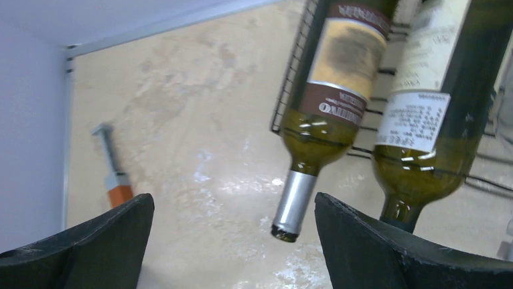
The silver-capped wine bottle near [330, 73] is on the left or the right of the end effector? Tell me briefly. Right!
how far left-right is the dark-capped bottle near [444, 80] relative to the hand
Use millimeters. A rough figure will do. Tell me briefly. Something like 161 millimetres right.
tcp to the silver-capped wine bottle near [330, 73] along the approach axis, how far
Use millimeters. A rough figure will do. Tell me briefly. It's 146 millimetres.
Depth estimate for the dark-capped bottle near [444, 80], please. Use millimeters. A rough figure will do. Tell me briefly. It's about 217 millimetres away.
